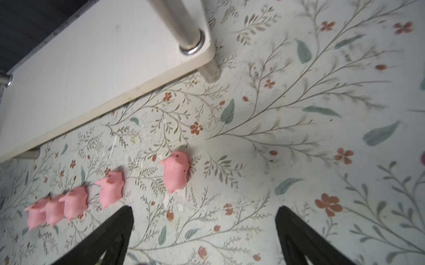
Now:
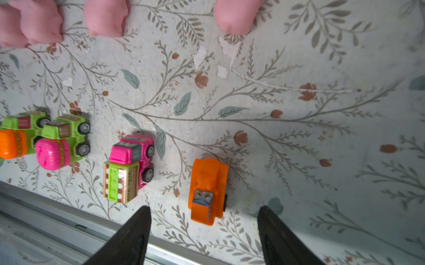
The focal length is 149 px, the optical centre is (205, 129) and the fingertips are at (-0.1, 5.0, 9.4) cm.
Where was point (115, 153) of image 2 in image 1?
out of view
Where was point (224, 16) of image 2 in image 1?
[170, 182]
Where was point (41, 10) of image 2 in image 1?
[76, 197]
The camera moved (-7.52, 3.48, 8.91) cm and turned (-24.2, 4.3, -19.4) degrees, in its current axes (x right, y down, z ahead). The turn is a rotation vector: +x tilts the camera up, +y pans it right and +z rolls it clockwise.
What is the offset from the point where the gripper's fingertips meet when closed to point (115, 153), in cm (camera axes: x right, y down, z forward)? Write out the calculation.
Match in image 1: out of view, so can't triangulate
Estimated depth: about 12.3 cm
Right of the camera: about -7.3 cm
Down from the camera: about 1.9 cm
From the fingertips = (right, down, depth) - fingertips = (-7.3, 1.9, 12.3) - (-0.1, 5.0, 9.4) = (-7.2, -3.1, 2.9) cm
Is that point where the fingertips would close? no
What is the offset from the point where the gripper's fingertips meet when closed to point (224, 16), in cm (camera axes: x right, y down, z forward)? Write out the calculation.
Match in image 1: (170, 182)
Lens distortion: small, but non-square pixels can throw off triangulation
Estimated depth: about 9.8 cm
Right of the camera: about 1.3 cm
Down from the camera: about -7.0 cm
From the fingertips = (right, down, depth) - fingertips = (1.3, -7.0, 9.8) - (-0.1, 5.0, 9.4) = (1.4, -12.0, 0.4) cm
Is that point where the fingertips would close? no
